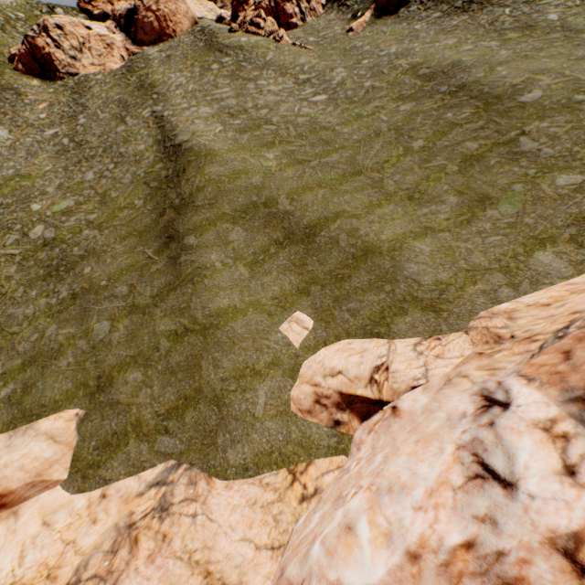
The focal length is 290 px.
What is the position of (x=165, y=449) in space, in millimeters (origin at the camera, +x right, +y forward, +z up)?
(-4717, 10898, -5841)

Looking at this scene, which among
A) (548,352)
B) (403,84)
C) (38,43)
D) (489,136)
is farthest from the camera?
(38,43)

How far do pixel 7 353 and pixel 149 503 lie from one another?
13904 millimetres

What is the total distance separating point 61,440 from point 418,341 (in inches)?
579

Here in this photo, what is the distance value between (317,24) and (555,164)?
3851cm

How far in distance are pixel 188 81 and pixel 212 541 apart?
120ft

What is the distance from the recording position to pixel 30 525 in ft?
33.8

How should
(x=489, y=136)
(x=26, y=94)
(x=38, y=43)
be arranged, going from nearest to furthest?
(x=489, y=136), (x=26, y=94), (x=38, y=43)

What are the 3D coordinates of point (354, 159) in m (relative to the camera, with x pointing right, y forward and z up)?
(3.92, 18.56, 8.44)

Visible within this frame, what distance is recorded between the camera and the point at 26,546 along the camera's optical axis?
31.2 feet

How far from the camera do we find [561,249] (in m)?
11.3

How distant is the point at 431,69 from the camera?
22.3 m

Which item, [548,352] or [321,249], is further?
[321,249]

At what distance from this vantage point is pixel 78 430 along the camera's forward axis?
12.6m

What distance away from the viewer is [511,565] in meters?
4.26

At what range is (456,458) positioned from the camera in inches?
223

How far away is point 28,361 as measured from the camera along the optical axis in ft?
51.7

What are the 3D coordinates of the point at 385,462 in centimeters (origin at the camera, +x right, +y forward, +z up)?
(222, 699, -405)

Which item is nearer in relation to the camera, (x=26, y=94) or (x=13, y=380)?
(x=13, y=380)

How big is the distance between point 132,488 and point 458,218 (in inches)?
677

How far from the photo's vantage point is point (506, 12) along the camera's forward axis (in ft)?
77.2

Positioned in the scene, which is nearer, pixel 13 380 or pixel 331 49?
pixel 13 380

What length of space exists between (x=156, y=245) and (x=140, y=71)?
29408 mm
